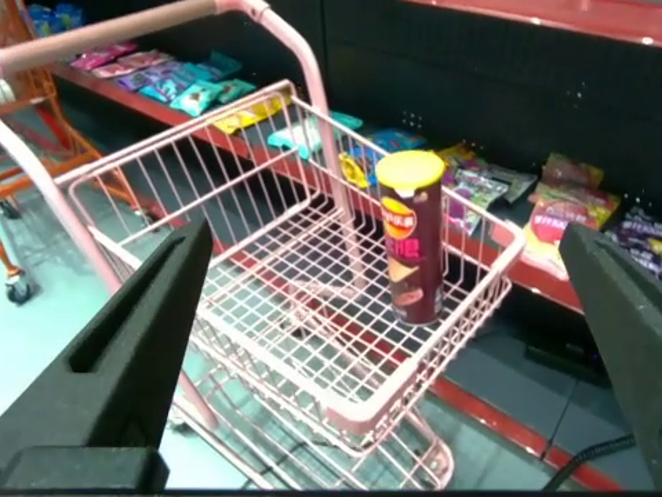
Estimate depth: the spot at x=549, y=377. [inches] 38.6 in.
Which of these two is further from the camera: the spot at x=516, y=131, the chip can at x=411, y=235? The spot at x=516, y=131.
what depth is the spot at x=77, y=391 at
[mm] 73 mm.
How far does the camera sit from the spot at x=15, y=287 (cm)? 135.3 cm.
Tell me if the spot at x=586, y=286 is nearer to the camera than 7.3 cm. Nope.
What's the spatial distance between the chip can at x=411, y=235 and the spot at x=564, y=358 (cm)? 73.1 cm.
